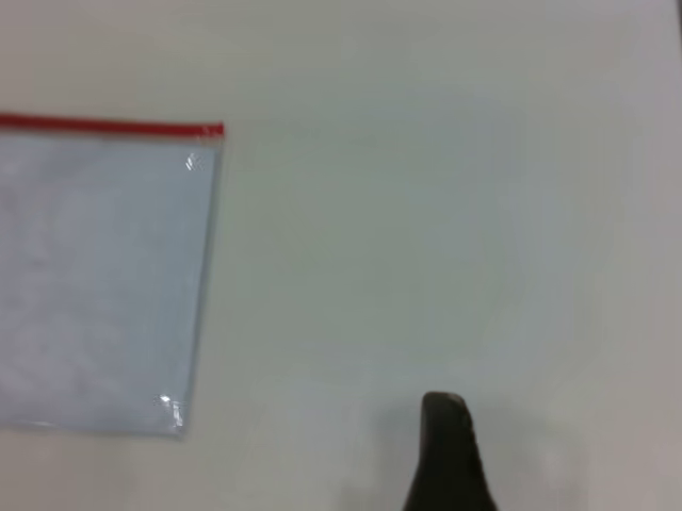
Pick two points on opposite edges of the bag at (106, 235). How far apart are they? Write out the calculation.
Physical size ≈ 23.2 cm
Endpoints: (98, 431), (112, 120)
Size in pixels = √((112 - 98)² + (431 - 120)²) = 311 px
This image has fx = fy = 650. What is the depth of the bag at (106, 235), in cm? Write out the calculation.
Distance from the camera = focal length · physical size / size in pixels = 650 · 23.2 / 311 = 48.5 cm
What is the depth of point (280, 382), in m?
0.452
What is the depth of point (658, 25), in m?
0.536
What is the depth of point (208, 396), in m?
0.448
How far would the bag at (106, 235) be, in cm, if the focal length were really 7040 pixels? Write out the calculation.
Distance from the camera = focal length · physical size / size in pixels = 7040 · 23.2 / 311 = 525.2 cm
